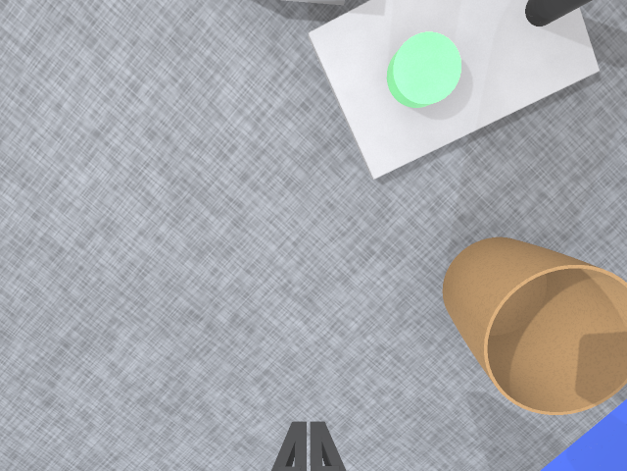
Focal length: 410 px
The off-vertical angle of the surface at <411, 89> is 90°.
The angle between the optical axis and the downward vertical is 12°.
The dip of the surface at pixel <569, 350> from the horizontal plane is 87°.
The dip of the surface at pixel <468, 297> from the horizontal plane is 87°.
